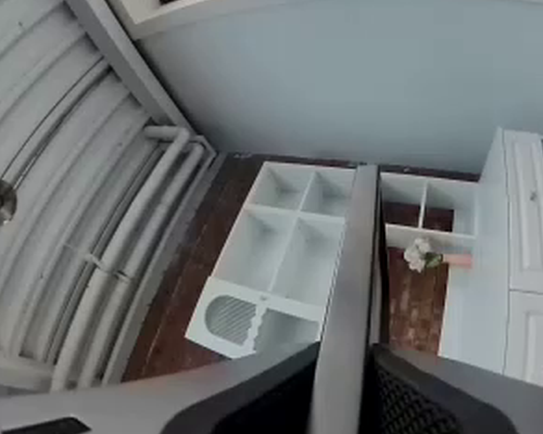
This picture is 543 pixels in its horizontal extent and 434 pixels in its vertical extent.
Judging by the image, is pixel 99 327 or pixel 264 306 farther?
pixel 99 327

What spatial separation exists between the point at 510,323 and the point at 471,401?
29.37 inches

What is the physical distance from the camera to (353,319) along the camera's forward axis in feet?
0.315

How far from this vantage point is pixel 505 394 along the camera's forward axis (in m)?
0.051

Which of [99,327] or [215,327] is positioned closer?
[215,327]

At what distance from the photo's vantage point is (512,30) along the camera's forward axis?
685mm

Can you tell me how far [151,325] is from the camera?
1.825 m

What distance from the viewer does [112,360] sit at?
162.8 centimetres

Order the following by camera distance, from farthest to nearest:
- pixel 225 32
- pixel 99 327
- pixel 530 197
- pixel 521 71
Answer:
pixel 99 327 → pixel 225 32 → pixel 521 71 → pixel 530 197

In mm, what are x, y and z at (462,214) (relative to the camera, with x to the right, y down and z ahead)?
(995, -11, 1250)

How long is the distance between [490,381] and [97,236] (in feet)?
7.348

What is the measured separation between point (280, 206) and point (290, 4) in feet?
3.659

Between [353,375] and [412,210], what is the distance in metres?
1.598

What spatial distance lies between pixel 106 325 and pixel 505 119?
8.086 feet

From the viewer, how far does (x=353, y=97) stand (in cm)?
136.7

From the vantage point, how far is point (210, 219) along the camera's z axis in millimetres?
2075

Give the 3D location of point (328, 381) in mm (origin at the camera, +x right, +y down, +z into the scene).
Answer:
(17, 55, 86)

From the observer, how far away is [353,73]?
1239mm

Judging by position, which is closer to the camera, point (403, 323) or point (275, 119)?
point (403, 323)

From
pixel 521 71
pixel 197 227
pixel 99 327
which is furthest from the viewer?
pixel 197 227

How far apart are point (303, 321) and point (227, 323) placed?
1.125 feet

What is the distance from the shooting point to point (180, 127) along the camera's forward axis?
2098 millimetres

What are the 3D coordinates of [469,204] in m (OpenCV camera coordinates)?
(0.993, -0.059, 1.184)
